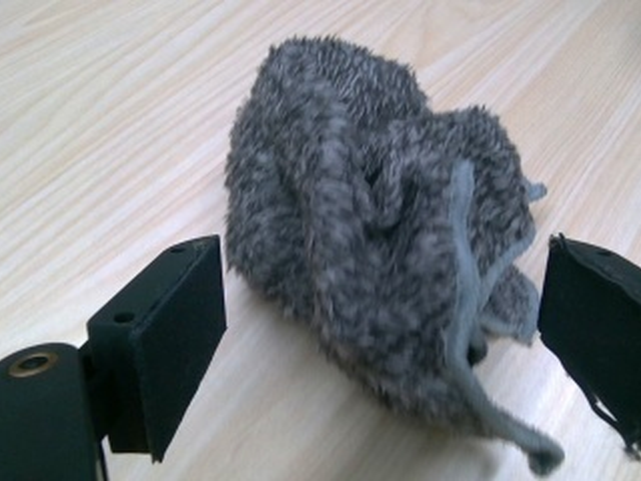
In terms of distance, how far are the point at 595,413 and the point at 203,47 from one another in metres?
0.253

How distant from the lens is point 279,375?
0.512ft

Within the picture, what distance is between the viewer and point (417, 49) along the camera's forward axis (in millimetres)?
245

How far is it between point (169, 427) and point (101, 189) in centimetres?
15.1

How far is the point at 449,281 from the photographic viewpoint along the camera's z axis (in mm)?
110

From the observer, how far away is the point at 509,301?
0.481 ft

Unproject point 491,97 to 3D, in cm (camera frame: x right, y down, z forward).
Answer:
(9.1, -7.6, 22.5)

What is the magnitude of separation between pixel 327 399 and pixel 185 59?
194 mm

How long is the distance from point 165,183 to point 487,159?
0.138 m

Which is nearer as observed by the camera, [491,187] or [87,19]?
[491,187]

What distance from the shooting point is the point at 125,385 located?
0.069 m

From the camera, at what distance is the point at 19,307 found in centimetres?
17.0

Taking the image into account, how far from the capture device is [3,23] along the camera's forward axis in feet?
0.843

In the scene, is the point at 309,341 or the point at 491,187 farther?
the point at 309,341

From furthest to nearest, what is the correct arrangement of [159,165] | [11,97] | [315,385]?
1. [11,97]
2. [159,165]
3. [315,385]

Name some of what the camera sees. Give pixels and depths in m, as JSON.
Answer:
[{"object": "grey fuzzy cloth", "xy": [381, 229], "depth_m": 0.123}]

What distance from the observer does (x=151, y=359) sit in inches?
2.76

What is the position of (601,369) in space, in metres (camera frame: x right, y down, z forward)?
(0.052, 0.024, 0.077)
